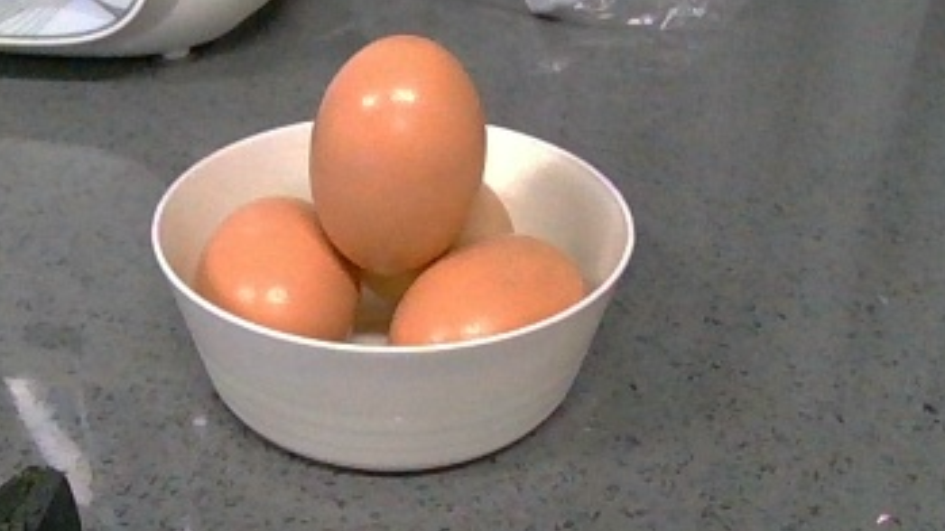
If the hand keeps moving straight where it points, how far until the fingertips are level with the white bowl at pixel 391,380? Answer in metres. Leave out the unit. 0.111
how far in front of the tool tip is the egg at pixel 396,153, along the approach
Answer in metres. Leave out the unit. 0.155
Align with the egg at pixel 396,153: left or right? left
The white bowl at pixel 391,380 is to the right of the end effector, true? No.
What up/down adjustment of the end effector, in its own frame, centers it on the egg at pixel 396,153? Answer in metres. down 0.035
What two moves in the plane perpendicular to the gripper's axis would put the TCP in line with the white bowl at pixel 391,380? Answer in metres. left 0.012 / down 0.068
